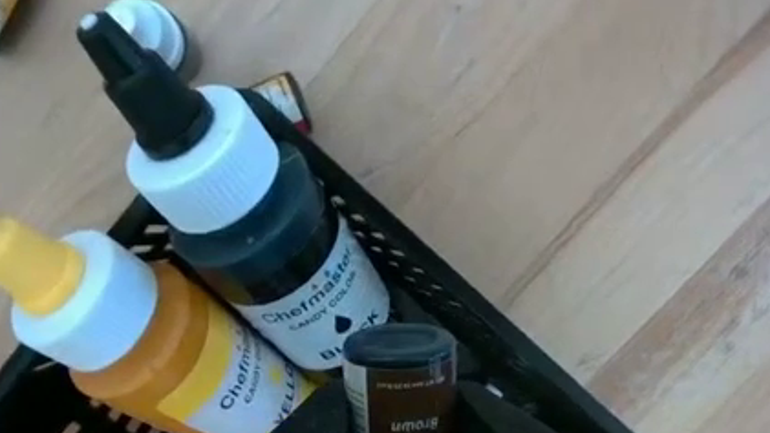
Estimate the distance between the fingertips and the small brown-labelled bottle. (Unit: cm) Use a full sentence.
Right now, the small brown-labelled bottle is 2.2 cm from the gripper tips.
